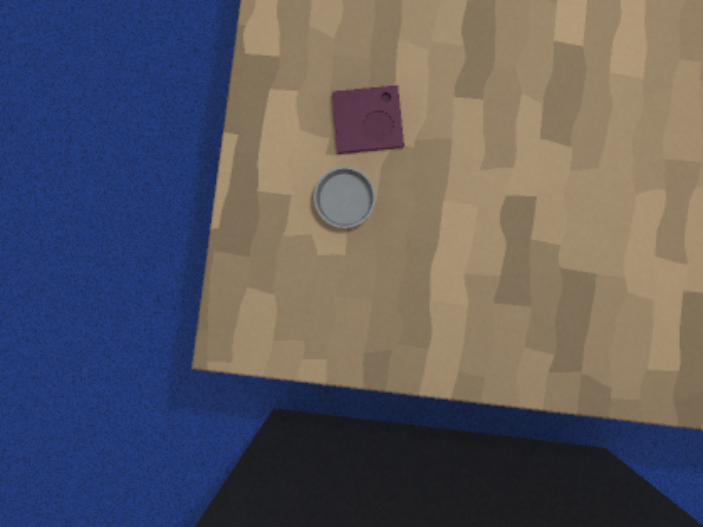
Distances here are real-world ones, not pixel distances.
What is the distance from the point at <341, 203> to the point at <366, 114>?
~9.7 cm
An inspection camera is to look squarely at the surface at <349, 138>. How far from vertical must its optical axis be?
~0 degrees
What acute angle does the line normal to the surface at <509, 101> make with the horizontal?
~90 degrees
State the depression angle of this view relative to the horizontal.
~88 degrees
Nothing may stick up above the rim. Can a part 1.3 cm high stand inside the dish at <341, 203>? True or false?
True
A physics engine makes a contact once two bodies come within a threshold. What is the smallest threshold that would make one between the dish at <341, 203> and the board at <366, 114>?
~1.8 cm
